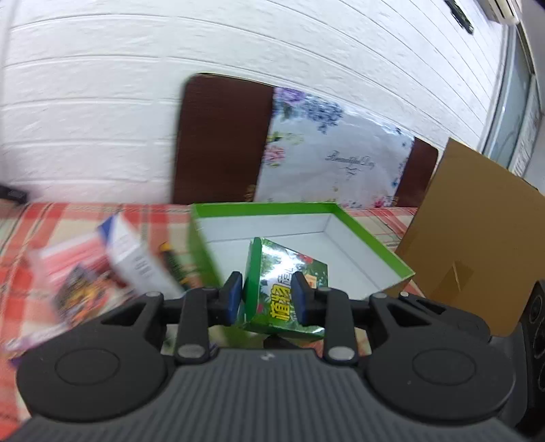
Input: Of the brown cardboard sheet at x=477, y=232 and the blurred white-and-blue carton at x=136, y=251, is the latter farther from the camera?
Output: no
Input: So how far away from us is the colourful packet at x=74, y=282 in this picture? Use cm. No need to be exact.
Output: Approximately 19 cm.
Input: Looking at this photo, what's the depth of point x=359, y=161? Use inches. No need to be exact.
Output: Depth: 24 in.
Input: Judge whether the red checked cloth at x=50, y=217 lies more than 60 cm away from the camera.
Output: no
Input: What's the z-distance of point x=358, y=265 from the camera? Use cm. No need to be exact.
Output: Roughly 42 cm from the viewpoint.
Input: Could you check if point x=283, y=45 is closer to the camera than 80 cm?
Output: yes
